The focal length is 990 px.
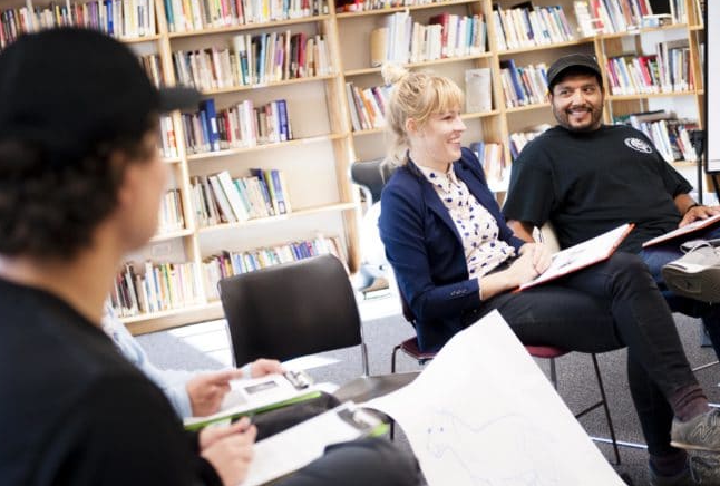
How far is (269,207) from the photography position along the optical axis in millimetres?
6521

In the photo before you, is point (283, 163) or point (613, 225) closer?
point (613, 225)

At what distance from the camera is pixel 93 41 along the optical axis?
3.22ft

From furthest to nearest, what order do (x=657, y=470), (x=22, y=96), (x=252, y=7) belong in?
(x=252, y=7) → (x=657, y=470) → (x=22, y=96)

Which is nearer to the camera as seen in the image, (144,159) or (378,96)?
(144,159)

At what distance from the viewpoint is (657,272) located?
9.95 ft

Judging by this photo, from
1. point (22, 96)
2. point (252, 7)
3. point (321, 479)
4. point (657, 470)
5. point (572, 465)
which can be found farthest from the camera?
point (252, 7)

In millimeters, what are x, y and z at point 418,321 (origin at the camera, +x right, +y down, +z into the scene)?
(170, 228, 2869)

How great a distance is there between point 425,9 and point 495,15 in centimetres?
50

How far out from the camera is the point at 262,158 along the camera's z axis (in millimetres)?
6691

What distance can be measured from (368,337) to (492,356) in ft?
10.2

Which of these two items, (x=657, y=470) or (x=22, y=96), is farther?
(x=657, y=470)

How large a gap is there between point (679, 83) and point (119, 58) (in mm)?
5621

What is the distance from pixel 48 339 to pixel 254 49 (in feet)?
18.5

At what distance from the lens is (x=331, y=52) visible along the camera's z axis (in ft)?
21.4

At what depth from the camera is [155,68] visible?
6.33 meters

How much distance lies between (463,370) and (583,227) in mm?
1294

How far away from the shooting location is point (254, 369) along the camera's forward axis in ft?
5.99

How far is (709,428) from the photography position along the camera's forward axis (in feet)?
8.08

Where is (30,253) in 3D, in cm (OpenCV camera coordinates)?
(-32, 1, 96)

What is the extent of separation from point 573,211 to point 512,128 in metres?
3.84

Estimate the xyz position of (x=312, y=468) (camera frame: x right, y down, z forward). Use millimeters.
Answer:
(-66, 312, 1367)

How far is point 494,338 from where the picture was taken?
2296 millimetres
